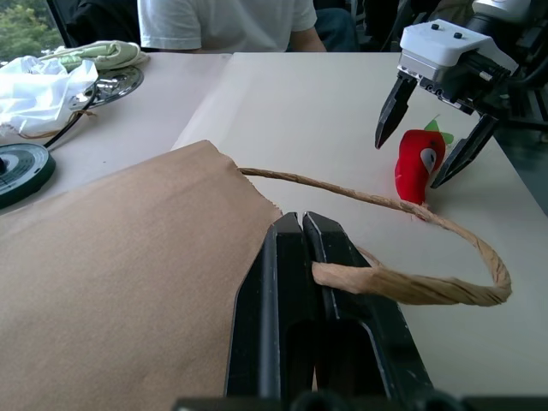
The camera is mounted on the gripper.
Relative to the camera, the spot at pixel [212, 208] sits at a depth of 13.5cm.
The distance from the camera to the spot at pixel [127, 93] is 55.2cm.
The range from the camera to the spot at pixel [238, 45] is 80.4cm.
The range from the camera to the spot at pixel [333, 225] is 8.1cm.
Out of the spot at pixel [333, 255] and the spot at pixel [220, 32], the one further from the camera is the spot at pixel [220, 32].
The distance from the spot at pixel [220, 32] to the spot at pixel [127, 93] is 34.4cm.
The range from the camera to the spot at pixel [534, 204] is 31.4cm.
